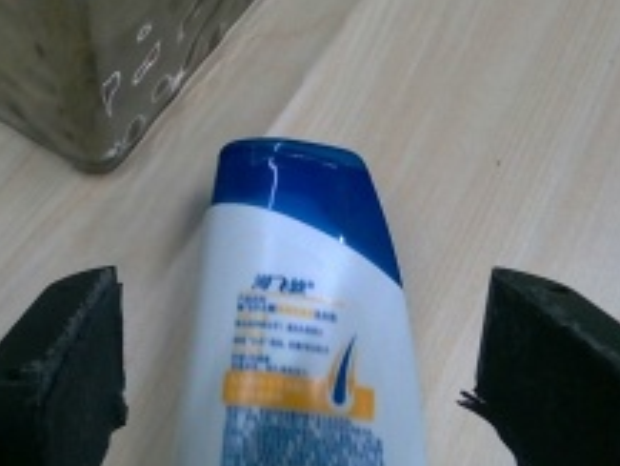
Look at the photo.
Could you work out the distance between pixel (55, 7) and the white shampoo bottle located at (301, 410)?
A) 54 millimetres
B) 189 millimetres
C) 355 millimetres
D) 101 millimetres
D
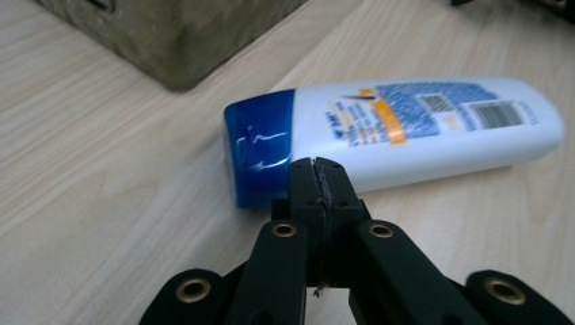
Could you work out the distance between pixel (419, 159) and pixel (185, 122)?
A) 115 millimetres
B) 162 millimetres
A
